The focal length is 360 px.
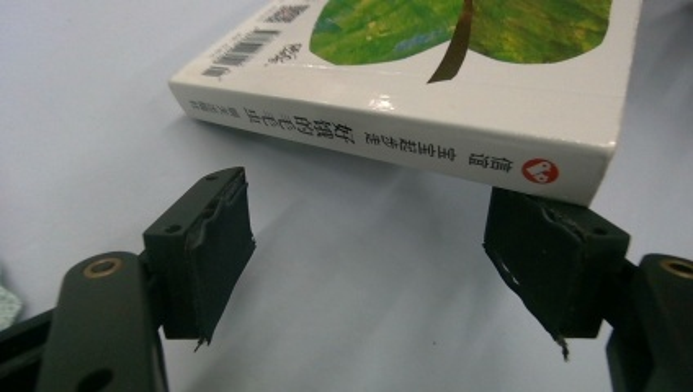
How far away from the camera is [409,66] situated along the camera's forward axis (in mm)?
89

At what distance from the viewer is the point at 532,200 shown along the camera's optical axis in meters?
0.076

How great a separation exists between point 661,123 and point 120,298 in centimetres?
23.6

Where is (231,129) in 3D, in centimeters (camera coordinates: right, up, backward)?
(-4.4, 2.6, -13.6)

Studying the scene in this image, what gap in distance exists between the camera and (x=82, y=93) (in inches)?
5.21

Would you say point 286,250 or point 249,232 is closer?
point 249,232

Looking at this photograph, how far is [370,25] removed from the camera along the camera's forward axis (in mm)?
107

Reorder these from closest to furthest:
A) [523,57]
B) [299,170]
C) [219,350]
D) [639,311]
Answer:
1. [639,311]
2. [523,57]
3. [219,350]
4. [299,170]

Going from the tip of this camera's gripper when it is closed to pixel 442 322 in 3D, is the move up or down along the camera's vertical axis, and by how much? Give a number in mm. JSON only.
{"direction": "down", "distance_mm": 40}

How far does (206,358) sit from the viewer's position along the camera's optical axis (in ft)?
0.335

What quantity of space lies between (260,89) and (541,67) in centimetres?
6.9

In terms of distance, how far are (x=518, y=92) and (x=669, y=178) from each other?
142 millimetres

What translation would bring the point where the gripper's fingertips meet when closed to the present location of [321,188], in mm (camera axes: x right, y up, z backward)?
(-19, 5, -20)

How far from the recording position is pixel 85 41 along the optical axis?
14.3 cm

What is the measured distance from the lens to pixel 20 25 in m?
0.141

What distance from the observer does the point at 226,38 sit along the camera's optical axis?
0.130 m

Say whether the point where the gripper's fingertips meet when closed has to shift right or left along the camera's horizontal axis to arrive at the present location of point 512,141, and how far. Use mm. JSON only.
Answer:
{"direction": "right", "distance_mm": 23}

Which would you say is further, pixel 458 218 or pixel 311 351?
pixel 458 218

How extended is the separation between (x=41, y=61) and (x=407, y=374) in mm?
175

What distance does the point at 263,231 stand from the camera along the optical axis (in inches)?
4.76

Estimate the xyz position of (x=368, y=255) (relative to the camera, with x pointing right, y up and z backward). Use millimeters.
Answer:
(8, -21, -123)

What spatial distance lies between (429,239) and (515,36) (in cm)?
7.1

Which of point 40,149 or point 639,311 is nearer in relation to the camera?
point 639,311

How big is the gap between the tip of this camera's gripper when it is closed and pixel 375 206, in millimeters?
20

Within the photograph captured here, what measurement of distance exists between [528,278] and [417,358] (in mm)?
49

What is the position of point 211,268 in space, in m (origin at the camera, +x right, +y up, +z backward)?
(-0.029, -0.016, -0.076)

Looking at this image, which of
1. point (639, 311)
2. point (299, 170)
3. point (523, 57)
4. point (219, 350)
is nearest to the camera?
point (639, 311)
